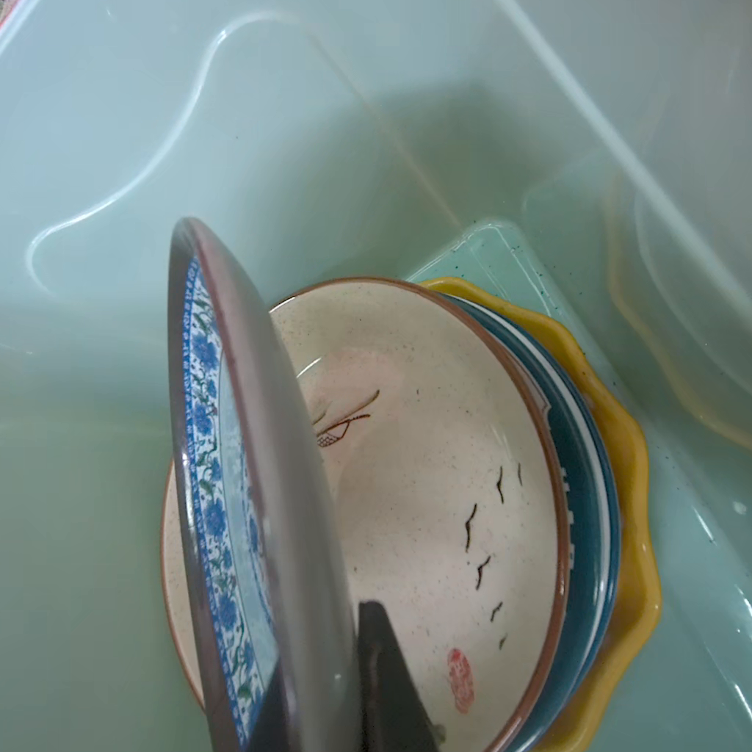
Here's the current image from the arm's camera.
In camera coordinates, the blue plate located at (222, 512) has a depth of 16.8 centimetres.
